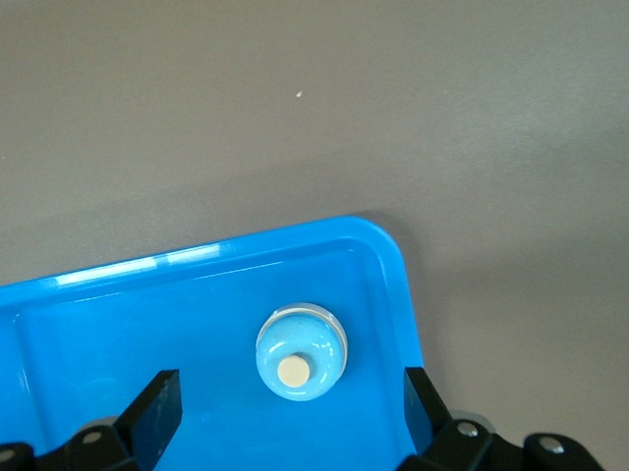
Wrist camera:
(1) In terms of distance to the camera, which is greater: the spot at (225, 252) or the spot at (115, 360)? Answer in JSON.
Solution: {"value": "spot at (115, 360)"}
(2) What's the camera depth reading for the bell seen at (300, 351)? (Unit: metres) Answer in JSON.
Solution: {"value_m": 0.238}
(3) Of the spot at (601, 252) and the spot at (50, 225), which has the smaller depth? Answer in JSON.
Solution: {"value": "spot at (601, 252)"}
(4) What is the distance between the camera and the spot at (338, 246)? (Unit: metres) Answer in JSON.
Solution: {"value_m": 0.255}
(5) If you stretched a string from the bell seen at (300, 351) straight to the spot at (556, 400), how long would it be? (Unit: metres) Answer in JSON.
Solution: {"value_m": 0.183}
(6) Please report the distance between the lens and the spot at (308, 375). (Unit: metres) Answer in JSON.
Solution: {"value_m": 0.232}
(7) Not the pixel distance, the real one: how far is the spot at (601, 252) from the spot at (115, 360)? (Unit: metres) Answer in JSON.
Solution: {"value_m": 0.359}
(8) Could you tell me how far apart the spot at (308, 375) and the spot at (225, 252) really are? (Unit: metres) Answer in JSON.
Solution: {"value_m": 0.092}
